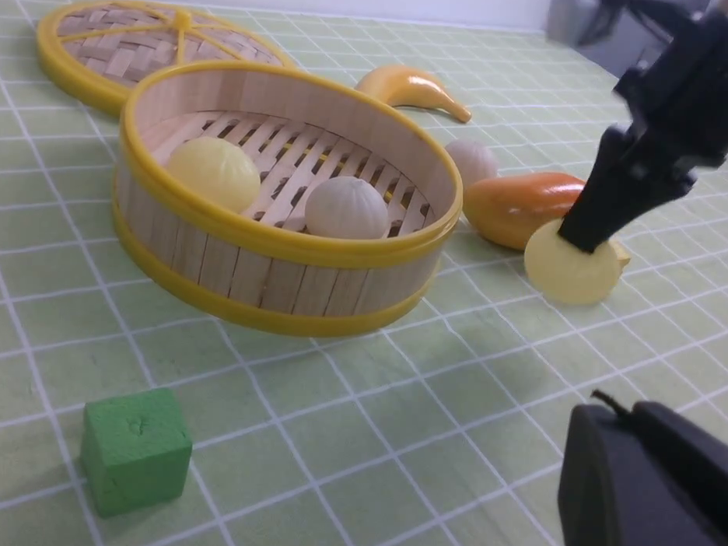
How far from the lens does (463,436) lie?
1.231 feet

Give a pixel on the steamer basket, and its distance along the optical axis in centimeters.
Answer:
(250,272), 37.2 centimeters

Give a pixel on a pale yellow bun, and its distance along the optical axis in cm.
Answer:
(213, 174), 39.9 cm

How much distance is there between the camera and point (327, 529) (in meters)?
0.307

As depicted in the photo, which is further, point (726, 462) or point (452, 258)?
point (452, 258)

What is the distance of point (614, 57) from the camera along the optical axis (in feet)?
4.114

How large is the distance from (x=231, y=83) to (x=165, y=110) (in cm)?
6.4

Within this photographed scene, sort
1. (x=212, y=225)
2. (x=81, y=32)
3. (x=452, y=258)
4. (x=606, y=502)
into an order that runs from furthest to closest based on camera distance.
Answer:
1. (x=81, y=32)
2. (x=452, y=258)
3. (x=212, y=225)
4. (x=606, y=502)

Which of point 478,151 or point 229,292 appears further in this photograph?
point 478,151

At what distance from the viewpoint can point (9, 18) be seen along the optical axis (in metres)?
0.595

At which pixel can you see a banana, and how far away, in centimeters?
(410, 87), 68.6 centimeters

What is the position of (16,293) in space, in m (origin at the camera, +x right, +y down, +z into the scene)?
(-0.178, 0.011, 0.358)

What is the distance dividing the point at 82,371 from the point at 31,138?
0.211m

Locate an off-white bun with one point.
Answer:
(346,208)

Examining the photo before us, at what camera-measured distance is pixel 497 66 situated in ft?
2.956

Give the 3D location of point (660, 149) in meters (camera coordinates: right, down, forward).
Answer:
(0.155, -0.065, 0.374)

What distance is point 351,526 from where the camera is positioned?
0.311m

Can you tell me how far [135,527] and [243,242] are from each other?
0.478ft

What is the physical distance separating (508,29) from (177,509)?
942 millimetres

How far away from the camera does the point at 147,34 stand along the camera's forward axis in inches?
22.65

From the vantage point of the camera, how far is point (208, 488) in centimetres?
30.5
